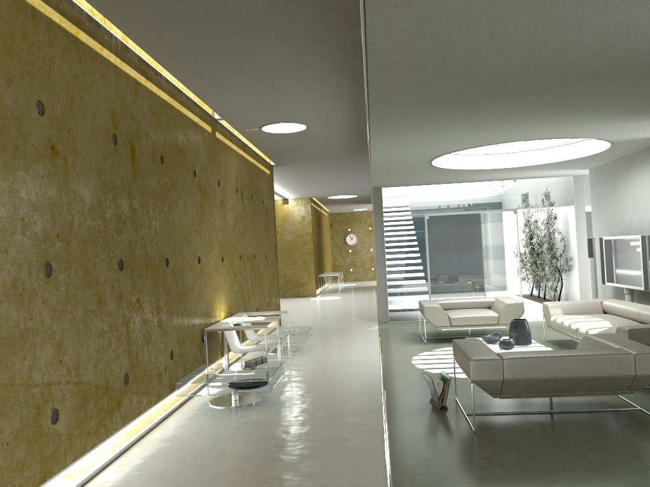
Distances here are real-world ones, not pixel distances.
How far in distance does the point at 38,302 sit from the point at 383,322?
27.8ft

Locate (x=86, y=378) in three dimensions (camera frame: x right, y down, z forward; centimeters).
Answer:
(-163, 92, 384)

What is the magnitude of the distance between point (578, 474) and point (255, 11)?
12.7 feet

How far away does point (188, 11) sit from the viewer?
4169 millimetres

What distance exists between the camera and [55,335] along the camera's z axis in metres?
3.50

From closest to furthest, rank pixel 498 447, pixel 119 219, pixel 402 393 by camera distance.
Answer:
pixel 498 447 < pixel 119 219 < pixel 402 393

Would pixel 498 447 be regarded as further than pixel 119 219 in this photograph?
No

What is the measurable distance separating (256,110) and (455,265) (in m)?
5.67

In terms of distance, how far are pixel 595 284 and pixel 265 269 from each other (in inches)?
226

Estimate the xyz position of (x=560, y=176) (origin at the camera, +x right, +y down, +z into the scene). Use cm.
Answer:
(460, -131, 1097)

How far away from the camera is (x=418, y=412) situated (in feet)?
16.4

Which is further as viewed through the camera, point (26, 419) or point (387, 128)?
point (387, 128)

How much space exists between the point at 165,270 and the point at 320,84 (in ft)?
8.52

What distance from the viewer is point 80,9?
401 cm

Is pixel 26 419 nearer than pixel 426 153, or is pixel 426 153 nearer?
pixel 26 419

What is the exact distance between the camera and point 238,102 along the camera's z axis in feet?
21.9

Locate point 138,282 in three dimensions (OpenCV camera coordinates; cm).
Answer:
(-158, 33, 476)

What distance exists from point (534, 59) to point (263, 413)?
373cm

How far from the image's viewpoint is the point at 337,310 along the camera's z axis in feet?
45.9

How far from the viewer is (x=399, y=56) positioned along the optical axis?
11.9ft

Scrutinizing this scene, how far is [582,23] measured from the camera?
127 inches

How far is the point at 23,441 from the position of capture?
10.3ft

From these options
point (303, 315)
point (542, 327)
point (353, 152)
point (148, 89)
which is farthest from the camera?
point (303, 315)
